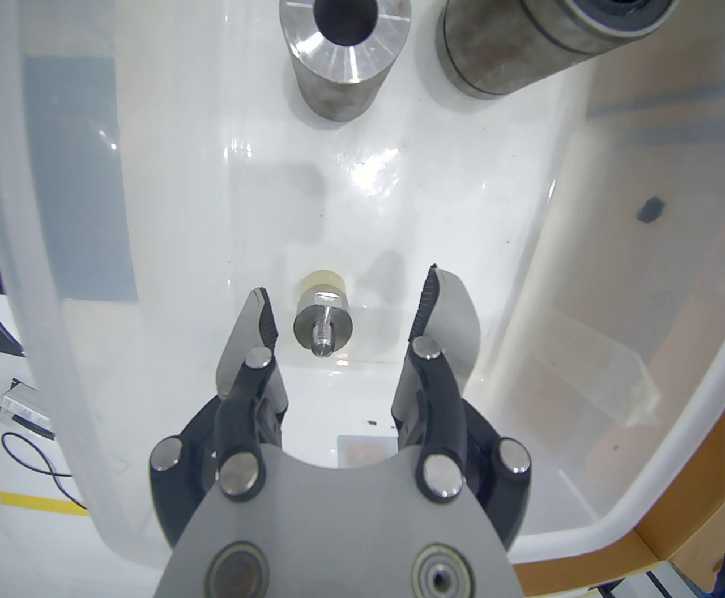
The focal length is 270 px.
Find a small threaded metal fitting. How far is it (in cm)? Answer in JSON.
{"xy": [322, 327], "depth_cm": 11.0}
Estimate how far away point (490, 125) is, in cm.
13.0
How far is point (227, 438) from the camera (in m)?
0.065
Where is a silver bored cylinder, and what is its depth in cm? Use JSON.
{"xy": [342, 51], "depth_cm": 7.5}
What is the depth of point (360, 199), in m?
0.139
